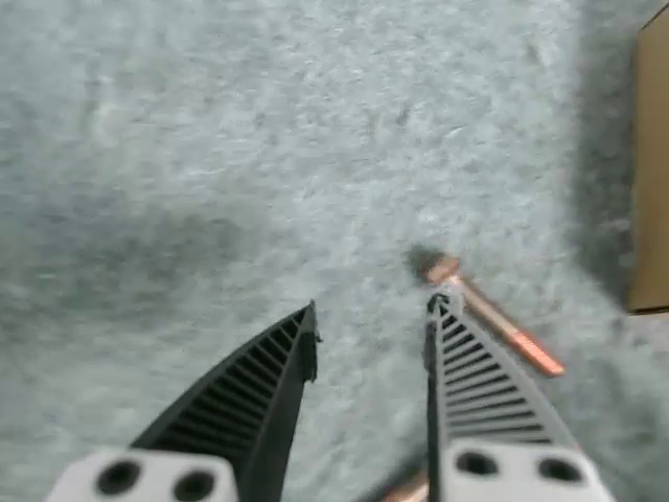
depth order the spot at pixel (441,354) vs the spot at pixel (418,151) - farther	the spot at pixel (418,151)
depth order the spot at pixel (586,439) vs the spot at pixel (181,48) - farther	the spot at pixel (181,48)
